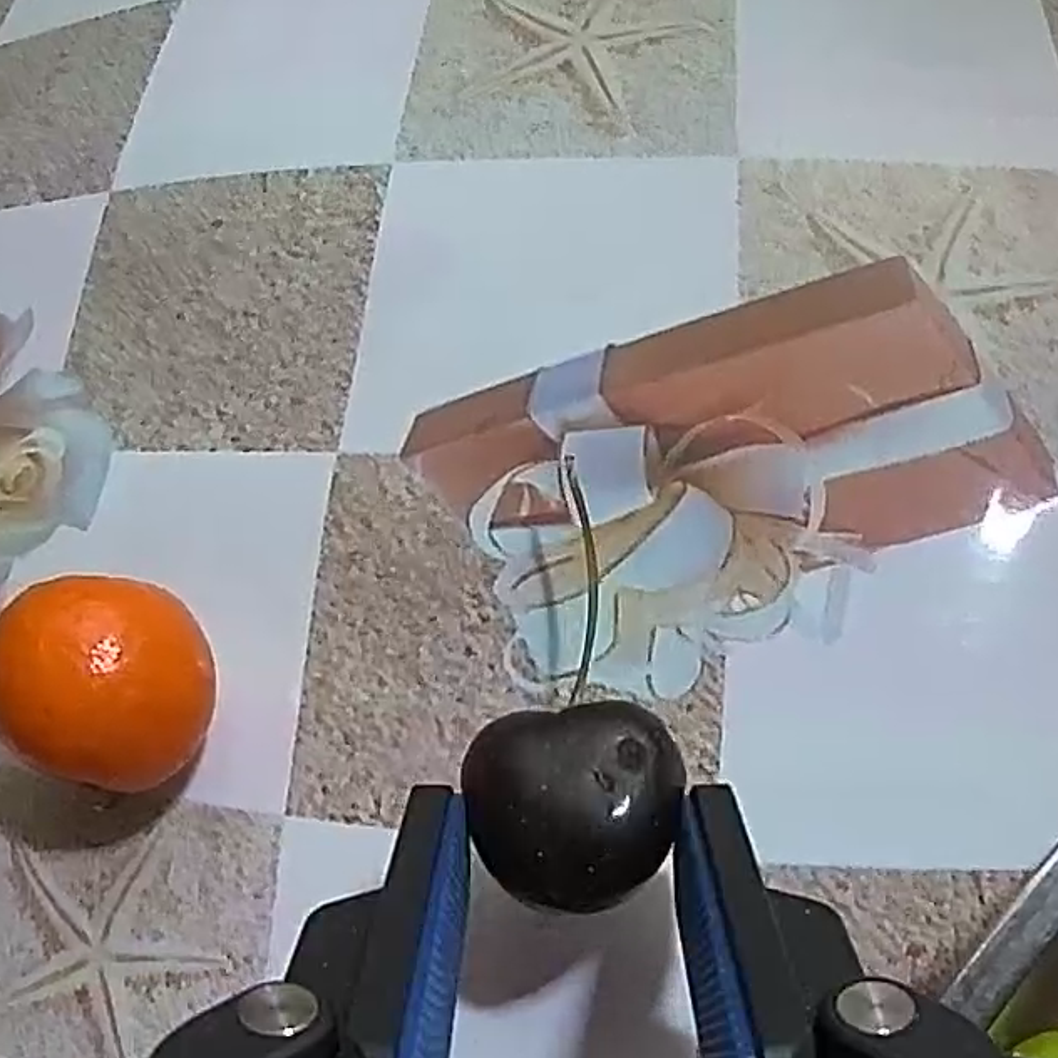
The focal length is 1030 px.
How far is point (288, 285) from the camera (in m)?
0.186
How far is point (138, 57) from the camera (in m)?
0.216
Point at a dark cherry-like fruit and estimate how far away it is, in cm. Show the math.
Location: (568, 796)
Edges: (562, 708), (593, 912)
Size in the image = √((593 − 562)² + (912 − 708)²) = 206 px
True size ≈ 2.5 cm
Distance = focal length × true size / size in the image = 1030 × 2.5 / 206 = 12.5 cm
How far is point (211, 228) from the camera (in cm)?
19.4
